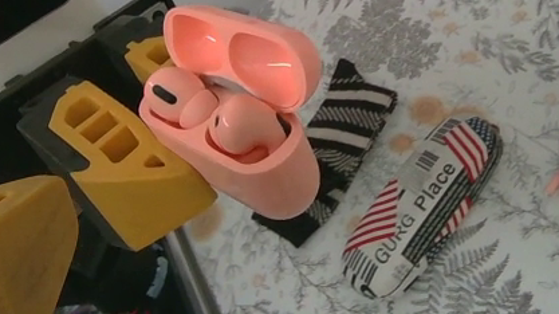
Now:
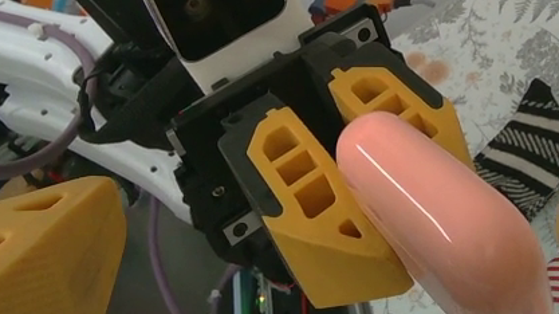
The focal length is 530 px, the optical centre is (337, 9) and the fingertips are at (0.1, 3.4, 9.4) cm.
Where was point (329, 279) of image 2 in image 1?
[140, 214]
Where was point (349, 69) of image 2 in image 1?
[143, 40]
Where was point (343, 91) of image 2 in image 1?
[139, 59]
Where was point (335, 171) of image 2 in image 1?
[138, 121]
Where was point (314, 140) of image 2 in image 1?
[115, 102]
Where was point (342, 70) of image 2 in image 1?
[136, 42]
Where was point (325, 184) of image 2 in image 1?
[128, 134]
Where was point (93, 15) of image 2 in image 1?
out of view
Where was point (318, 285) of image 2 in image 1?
[132, 224]
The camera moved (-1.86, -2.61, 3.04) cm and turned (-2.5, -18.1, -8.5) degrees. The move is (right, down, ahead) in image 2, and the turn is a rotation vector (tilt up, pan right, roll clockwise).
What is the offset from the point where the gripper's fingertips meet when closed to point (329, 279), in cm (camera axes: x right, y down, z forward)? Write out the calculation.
In image 1: (140, 214)
Lens distortion: small
With the camera's turn undone = (140, 214) rotated by (2.5, 18.1, 8.5) degrees = (293, 158)
Shift in y = 158 - 279 = -121 px
Pixels from centre = 158 - 9 = 149 px
Depth = (focal length * move down - pixels from centre * move ahead) / shift = (530 * (-2.61) - 149 * 3.04) / (-121) = (-1383.3 - 452.96) / (-121) = -1836.26 / (-121) = 15.2 cm
Right of the camera = (x - centre x) * depth / focal length = (329 - 337) * 15.2 / 530 = -0.2 cm
Down from the camera = (y - centre y) * depth / focal length = (279 - 9) * 15.2 / 530 = 7.7 cm
Offset = (right, down, depth) - fingertips = (-0.2, 7.7, 15.2) - (0.1, 3.4, 9.4) = (-0.3, 4.3, 5.8) cm
Between the fingers? no
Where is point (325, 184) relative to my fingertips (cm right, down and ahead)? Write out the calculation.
In image 1: (128, 134)
Lens distortion: small
With the camera's turn undone = (128, 134) rotated by (2.5, 18.1, 8.5) degrees = (293, 84)
Shift in y = 84 - 184 = -100 px
Pixels from centre = 84 - 9 = 75 px
Depth = (focal length * move down - pixels from centre * move ahead) / shift = (530 * (-2.61) - 75 * 3.04) / (-100) = (-1383.3 - 228) / (-100) = -1611.3 / (-100) = 16.1 cm
Right of the camera = (x - centre x) * depth / focal length = (325 - 337) * 16.1 / 530 = -0.4 cm
Down from the camera = (y - centre y) * depth / focal length = (184 - 9) * 16.1 / 530 = 5.3 cm
Offset = (right, down, depth) - fingertips = (-0.4, 5.3, 16.1) - (0.1, 3.4, 9.4) = (-0.5, 1.9, 6.7) cm
Between the fingers? no
